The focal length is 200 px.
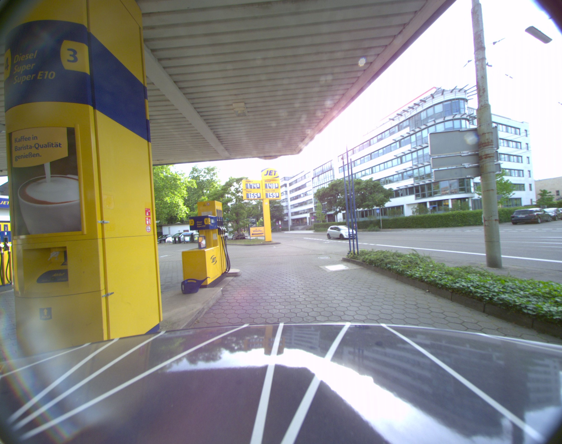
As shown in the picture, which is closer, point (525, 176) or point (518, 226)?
point (518, 226)

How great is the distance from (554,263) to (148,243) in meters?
12.0

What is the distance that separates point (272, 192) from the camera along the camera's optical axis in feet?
69.1

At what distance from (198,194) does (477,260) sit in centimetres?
5928

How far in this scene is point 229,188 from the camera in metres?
26.4

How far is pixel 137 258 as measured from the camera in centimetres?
247

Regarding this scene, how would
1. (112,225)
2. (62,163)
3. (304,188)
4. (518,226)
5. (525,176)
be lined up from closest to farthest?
(62,163) < (112,225) < (518,226) < (525,176) < (304,188)

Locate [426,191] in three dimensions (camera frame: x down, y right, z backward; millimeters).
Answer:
(-5471, 24545, -33497)

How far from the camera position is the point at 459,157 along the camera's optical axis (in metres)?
6.27

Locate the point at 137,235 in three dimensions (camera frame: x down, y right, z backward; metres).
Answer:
(0.14, -1.82, -2.49)

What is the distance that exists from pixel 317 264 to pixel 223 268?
4.39 m

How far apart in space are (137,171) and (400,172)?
43.7 m

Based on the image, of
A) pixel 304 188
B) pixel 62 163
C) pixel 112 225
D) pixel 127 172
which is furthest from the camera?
pixel 304 188

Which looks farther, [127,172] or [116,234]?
[127,172]

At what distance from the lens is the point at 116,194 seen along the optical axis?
2.22 meters

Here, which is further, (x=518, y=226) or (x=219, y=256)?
(x=518, y=226)

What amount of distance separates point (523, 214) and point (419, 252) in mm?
21228

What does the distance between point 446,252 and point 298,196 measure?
6847 centimetres

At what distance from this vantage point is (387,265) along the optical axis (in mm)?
5917

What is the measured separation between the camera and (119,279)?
219 cm

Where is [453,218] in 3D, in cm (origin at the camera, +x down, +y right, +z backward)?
(-66, 2090, -2411)

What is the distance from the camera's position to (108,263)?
6.78 feet

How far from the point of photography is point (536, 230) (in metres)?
16.2
